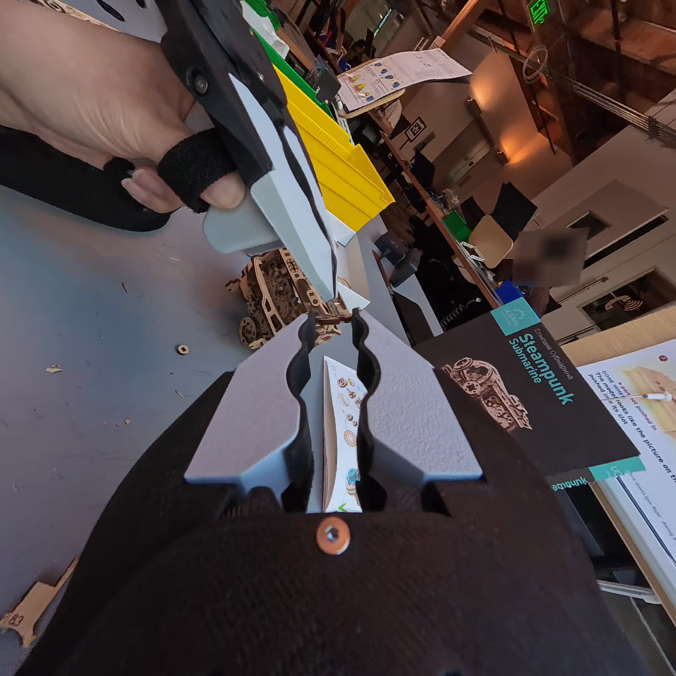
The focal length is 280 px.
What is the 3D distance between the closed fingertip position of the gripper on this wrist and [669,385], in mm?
380

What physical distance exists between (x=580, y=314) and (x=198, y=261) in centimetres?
489.2

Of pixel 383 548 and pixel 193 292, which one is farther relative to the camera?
pixel 193 292

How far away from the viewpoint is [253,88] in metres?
0.14

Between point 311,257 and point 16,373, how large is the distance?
16.1cm

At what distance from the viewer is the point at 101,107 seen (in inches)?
4.96

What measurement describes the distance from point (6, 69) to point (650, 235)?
17.368 ft

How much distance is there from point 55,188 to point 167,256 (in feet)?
0.25

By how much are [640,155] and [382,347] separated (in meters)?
5.83

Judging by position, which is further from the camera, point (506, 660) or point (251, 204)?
point (251, 204)

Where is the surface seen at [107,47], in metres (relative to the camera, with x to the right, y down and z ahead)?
(-0.102, -0.129, 0.126)

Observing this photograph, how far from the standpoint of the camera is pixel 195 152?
124 mm

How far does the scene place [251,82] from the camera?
13.6 centimetres

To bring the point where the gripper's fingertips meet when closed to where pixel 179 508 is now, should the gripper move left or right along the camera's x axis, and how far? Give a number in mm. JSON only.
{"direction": "left", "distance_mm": 31}

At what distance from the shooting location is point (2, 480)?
4.85 inches

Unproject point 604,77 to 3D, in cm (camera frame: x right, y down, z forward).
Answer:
(411.0, -401.2, 437.0)

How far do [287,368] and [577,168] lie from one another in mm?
6023

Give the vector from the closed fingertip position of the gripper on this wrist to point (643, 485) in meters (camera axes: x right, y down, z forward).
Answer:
(0.293, 0.154, 0.118)

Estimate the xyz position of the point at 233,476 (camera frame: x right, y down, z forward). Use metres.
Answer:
(-0.023, 0.031, 0.064)

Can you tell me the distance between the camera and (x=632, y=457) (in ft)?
0.80

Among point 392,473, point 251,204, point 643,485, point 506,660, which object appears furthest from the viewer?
point 643,485

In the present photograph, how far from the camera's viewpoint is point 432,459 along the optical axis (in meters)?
0.07

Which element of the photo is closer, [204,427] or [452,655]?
[452,655]

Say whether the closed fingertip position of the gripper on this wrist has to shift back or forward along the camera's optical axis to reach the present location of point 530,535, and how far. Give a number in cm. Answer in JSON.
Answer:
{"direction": "back", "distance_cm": 10.0}

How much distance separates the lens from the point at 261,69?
0.14 metres

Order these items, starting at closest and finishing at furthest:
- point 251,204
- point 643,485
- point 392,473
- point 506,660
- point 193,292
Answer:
1. point 506,660
2. point 392,473
3. point 251,204
4. point 193,292
5. point 643,485

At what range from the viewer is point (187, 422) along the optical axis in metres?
0.08
